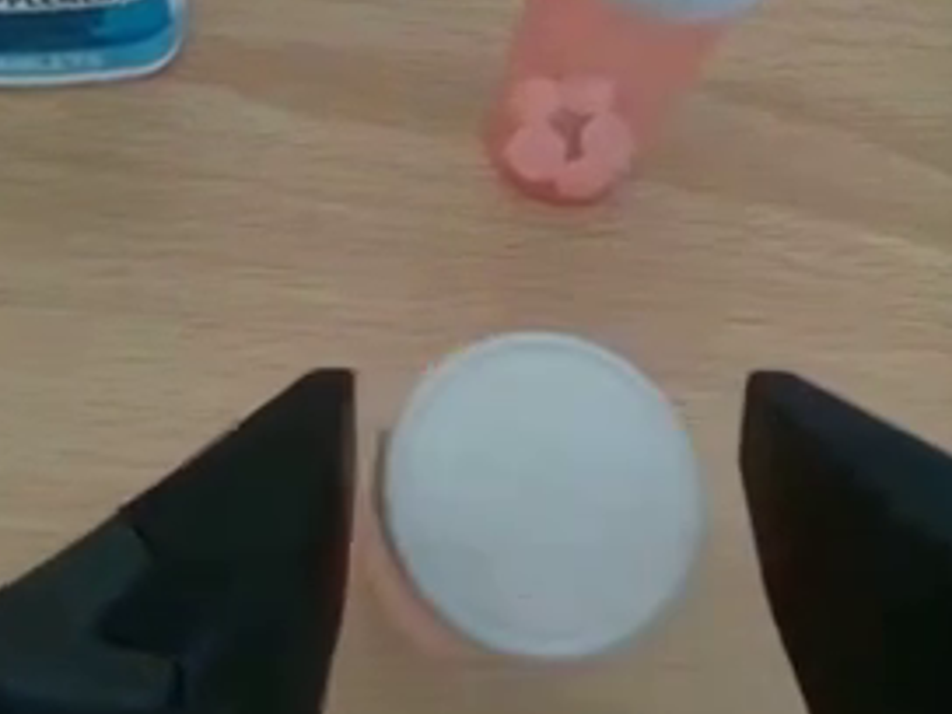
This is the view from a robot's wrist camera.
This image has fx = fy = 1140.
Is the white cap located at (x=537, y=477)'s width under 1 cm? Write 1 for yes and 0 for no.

0

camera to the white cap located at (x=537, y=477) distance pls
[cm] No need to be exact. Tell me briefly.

9 cm or so.

